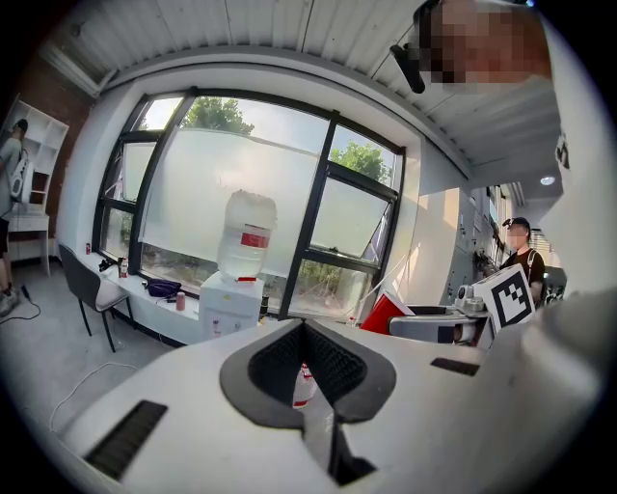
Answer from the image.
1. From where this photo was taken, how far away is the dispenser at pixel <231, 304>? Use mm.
611 millimetres
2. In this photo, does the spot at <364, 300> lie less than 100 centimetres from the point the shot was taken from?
no
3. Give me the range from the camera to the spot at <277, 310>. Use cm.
130.3 centimetres
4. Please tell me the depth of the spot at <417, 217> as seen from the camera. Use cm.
116.2 centimetres
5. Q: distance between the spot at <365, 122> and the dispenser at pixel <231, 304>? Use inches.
80.5 inches
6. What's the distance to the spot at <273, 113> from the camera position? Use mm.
1199 millimetres
